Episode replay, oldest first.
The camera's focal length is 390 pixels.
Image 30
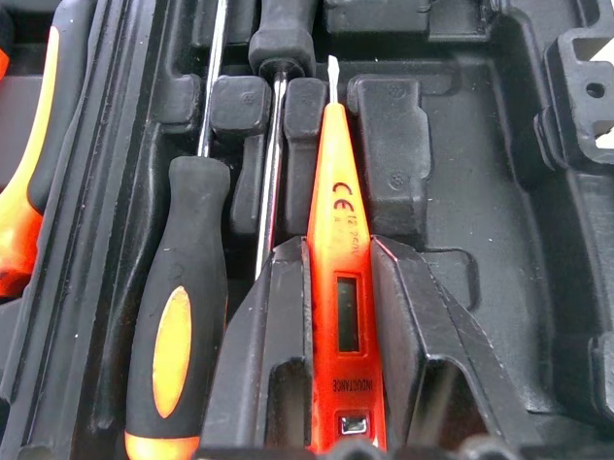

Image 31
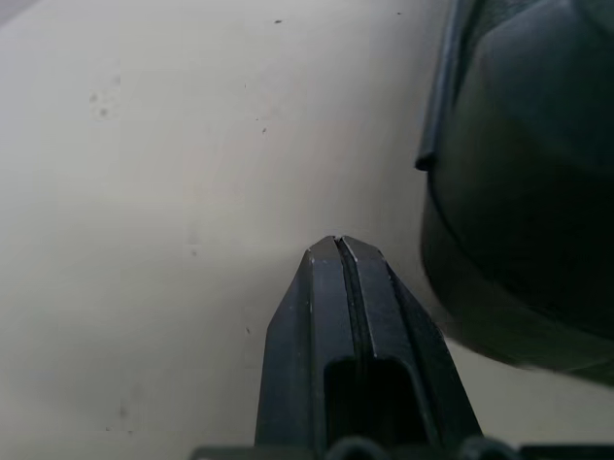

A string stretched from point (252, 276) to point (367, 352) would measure 5 cm.
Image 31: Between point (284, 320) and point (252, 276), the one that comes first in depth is point (284, 320).
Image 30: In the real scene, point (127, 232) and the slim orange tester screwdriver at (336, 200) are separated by 6 cm, point to point.
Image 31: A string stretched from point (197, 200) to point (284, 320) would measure 6 cm.
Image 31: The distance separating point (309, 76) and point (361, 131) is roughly 3 cm.
